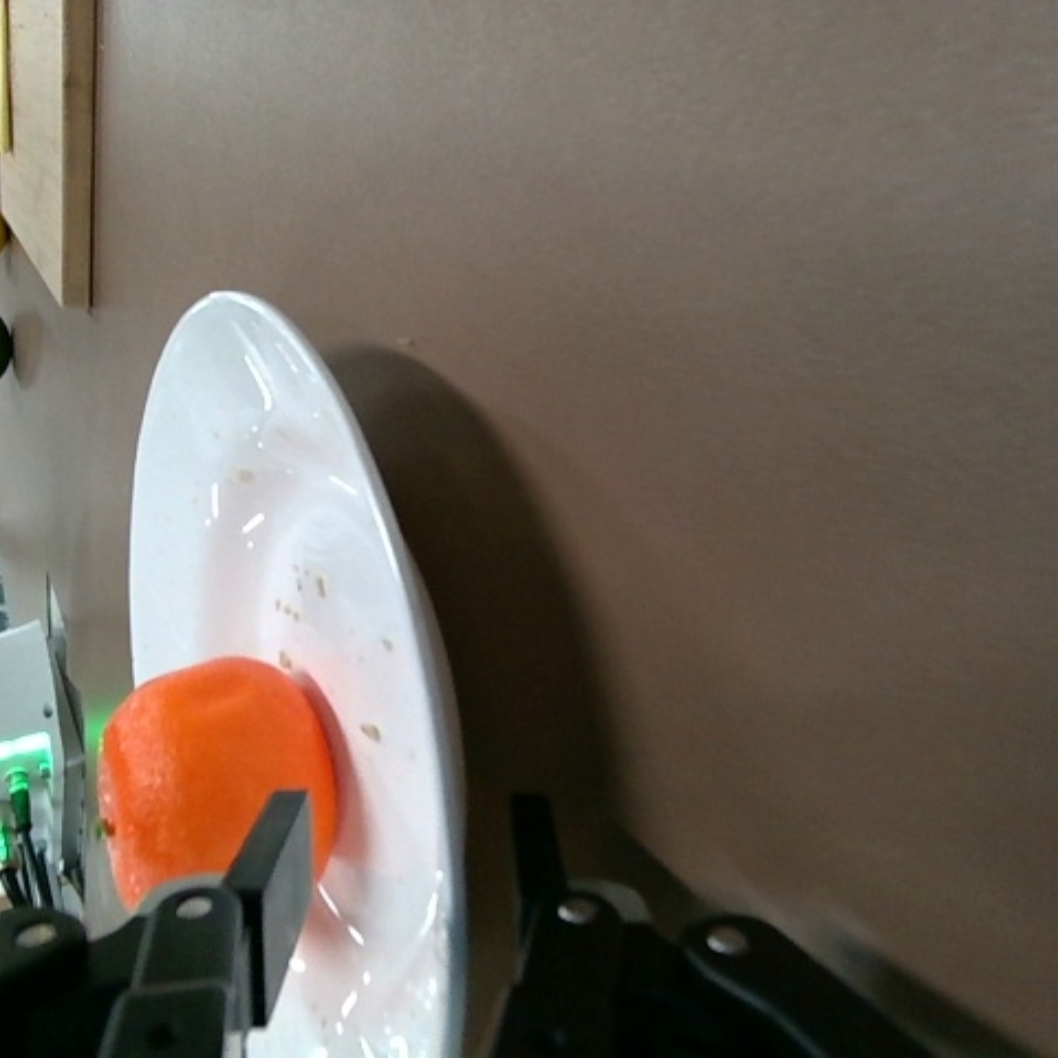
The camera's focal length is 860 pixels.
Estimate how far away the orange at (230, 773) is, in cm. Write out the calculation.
Physical size: about 6.0 cm
Opposite edges: (99, 796), (329, 757)
Size in pixels = sqrt((329 - 99)^2 + (796 - 757)^2) = 233 px
Depth = focal length * physical size / size in pixels = 860 * 6.0 / 233 = 22.1 cm
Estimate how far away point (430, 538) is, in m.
0.190
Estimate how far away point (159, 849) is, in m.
0.203
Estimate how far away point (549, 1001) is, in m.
0.092
